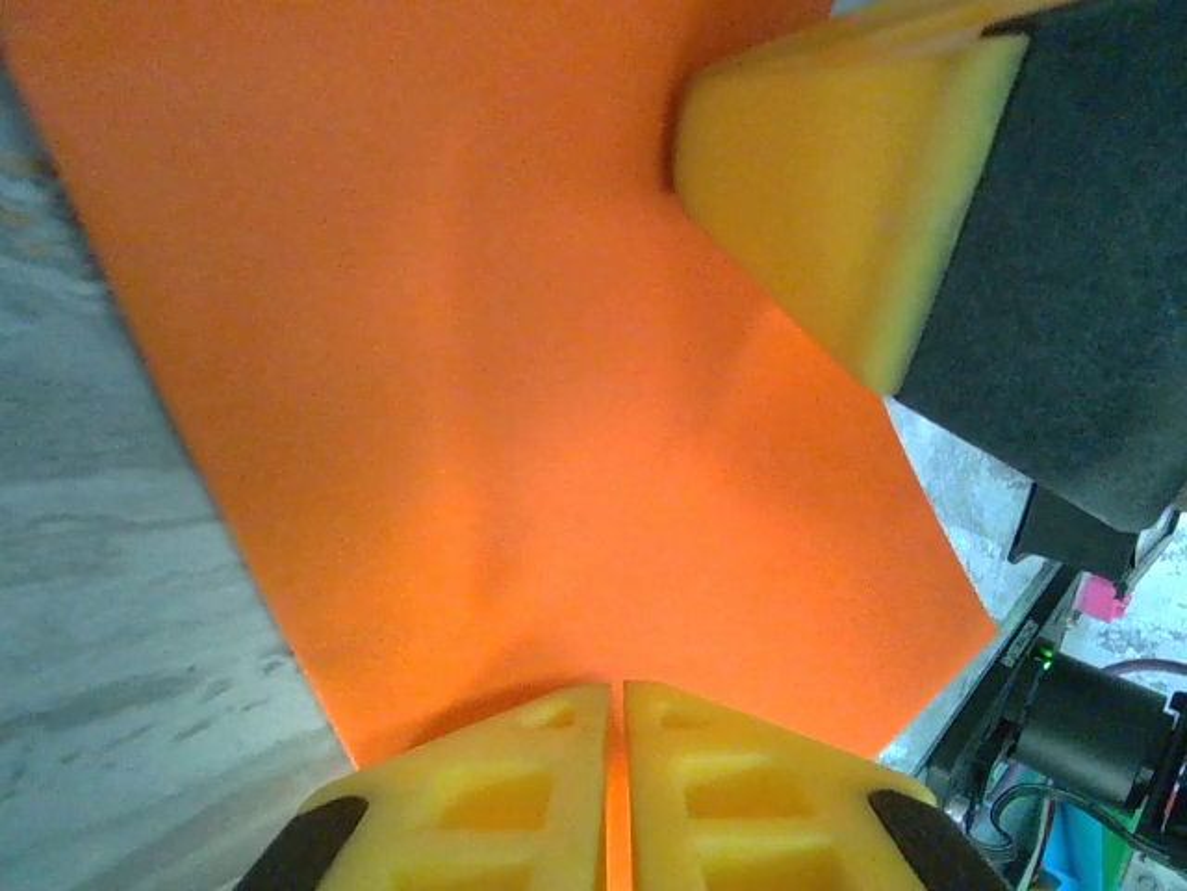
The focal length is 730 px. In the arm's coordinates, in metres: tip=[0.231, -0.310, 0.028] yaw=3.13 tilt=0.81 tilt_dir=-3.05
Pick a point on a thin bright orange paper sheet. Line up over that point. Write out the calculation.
Thin bright orange paper sheet: pixel (516, 446)
Where the gripper would land: (546, 675)
Gap right in the picture ≈ -0.002 m
Gap up in the picture ≈ 0.035 m
Picture right, in the arm's axes = (cos(yaw), sin(yaw)) = (cos(3.13), sin(3.13)) = (-1.000, 0.012)
Picture up, in the arm's axes = (-sin(yaw), cos(yaw)) = (-0.012, -1.000)
Move = gap right · picture right + gap up · picture up = -0.002 · (-1.000, 0.012) + 0.035 · (-0.012, -1.000) = (0.002, -0.035) m
Goal = tip + move = (0.231, -0.310) + (0.002, -0.035) = (0.233, -0.345) m
Length of the move = √(0.002² + (-0.035)²) = 0.035 m
Lined up to begin with (within 0.02 m)? 0.035 ≥ 0.02, so no
